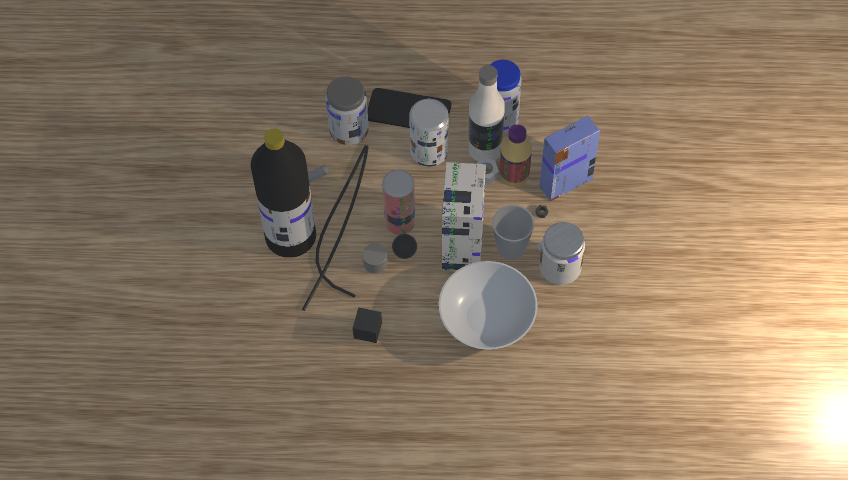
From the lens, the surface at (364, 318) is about 2.63 metres away.
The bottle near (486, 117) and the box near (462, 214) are 0.22 metres apart.
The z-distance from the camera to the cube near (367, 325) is 2.62 metres.
